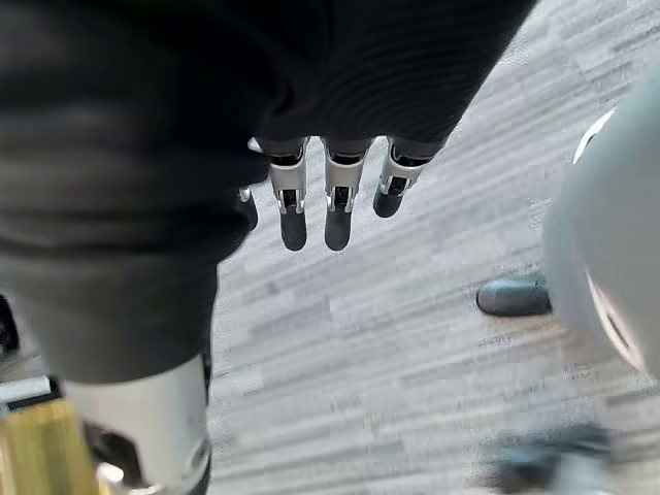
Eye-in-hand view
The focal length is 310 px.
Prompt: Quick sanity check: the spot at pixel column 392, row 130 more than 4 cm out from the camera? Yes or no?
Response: Yes.

